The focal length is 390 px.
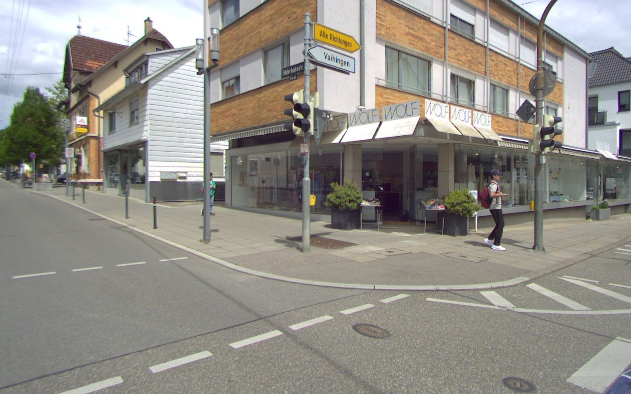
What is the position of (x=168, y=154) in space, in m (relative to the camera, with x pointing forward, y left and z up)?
(20.47, 7.65, 2.14)

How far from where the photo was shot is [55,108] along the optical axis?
142 feet

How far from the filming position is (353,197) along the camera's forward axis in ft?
35.6

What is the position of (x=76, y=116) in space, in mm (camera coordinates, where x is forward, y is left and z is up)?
(30920, 18831, 6106)

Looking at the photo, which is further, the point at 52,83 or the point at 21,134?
the point at 52,83

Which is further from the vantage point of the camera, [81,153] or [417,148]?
[81,153]

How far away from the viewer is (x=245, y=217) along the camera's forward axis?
13.6 metres

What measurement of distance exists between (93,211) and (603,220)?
21.5m

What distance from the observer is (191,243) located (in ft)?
29.1

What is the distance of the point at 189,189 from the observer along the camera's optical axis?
69.6ft

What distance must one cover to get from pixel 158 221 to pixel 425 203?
8287mm

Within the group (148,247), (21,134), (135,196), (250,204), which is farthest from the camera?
(21,134)

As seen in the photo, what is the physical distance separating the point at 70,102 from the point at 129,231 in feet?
110

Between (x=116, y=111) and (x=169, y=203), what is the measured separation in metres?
8.65

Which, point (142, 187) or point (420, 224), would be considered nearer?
point (420, 224)

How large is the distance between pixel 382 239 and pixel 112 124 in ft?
75.9

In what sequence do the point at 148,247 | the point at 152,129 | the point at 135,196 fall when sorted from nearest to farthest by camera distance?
the point at 148,247
the point at 152,129
the point at 135,196

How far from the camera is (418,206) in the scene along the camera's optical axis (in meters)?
13.1

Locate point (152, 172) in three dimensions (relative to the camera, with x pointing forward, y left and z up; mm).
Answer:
(19967, 8283, 1192)

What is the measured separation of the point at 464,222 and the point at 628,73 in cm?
2950

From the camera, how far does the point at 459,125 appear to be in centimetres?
1023

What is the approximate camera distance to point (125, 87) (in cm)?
2047

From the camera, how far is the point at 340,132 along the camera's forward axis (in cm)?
1172
